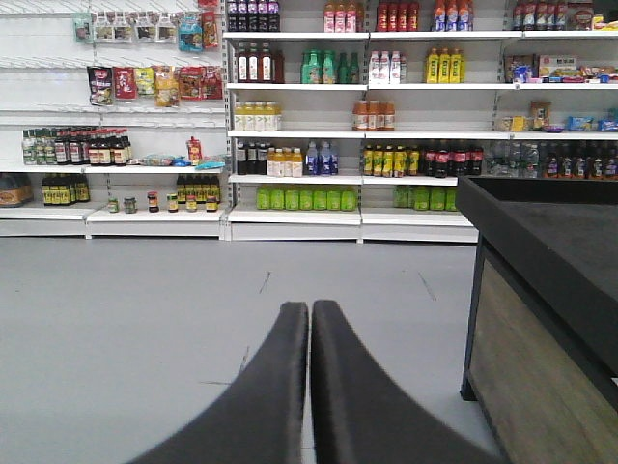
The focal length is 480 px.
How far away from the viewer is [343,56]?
10.222 ft

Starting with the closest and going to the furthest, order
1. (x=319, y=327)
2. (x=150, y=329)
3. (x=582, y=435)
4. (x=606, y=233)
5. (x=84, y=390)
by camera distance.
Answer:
1. (x=319, y=327)
2. (x=582, y=435)
3. (x=606, y=233)
4. (x=84, y=390)
5. (x=150, y=329)

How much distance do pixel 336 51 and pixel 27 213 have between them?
2292 millimetres

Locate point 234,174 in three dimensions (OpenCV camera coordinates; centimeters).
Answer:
(-50.0, -29.6, 330.0)

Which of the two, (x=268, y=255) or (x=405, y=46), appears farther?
(x=405, y=46)

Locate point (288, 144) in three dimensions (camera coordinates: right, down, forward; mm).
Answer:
(-124, -489, 3211)

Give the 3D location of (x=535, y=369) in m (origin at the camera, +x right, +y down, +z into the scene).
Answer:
(0.504, 0.336, 1.063)

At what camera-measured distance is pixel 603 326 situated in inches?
27.29

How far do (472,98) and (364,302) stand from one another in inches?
66.78

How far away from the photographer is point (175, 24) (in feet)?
10.312

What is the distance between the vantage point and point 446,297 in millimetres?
2343

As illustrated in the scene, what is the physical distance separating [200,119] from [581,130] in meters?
2.489

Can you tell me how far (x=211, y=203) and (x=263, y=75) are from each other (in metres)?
0.901

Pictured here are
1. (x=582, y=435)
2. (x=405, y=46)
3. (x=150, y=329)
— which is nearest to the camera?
(x=582, y=435)

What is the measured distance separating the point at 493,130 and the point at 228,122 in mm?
1783

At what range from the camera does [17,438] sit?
1398 mm

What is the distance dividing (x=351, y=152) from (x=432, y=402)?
205.6cm

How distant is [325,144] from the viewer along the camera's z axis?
10.138 feet

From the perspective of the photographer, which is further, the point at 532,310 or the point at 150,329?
the point at 150,329

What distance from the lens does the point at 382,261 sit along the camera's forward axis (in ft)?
9.142

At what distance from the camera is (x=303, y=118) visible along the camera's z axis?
327.5 centimetres

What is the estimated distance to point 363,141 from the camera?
10.744 feet

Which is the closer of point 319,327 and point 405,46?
point 319,327
